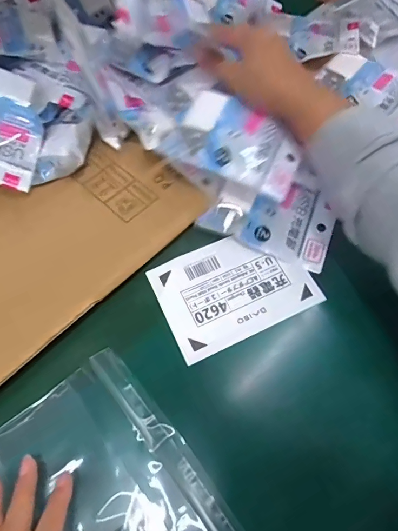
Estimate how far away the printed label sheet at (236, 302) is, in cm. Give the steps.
Edges: (172, 334), (307, 271)
Actual size ≈ 14.7 cm
Size in the image = √((307 - 172)² + (334 - 271)²) = 149 px
Focal length ≈ 400 px
Distance = focal length × actual size / size in the image = 400 × 14.7 / 149 = 39.5 cm
